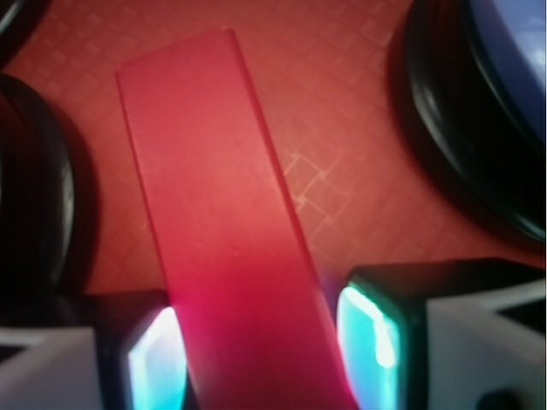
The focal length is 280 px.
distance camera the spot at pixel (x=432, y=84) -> 2.5 in
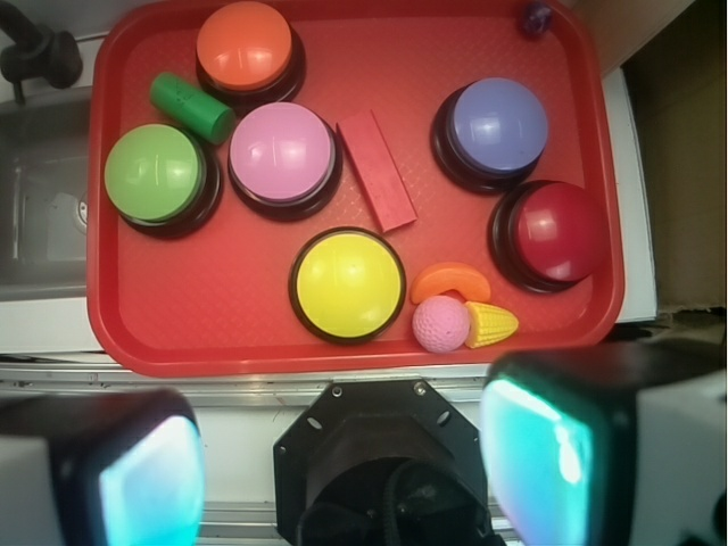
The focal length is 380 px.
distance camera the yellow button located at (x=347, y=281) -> 9.9 in
